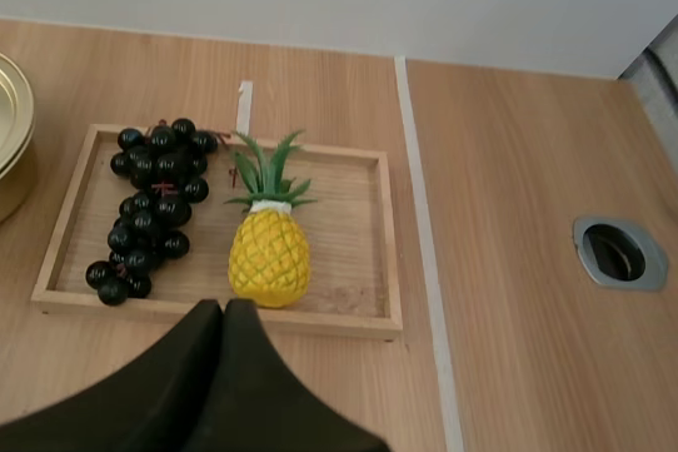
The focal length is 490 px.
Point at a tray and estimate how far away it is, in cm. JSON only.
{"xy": [350, 299], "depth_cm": 37.1}
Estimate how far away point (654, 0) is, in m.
0.471
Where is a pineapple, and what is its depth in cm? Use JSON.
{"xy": [270, 259], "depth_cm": 32.0}
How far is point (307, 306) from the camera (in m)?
0.366
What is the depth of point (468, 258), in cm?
40.9
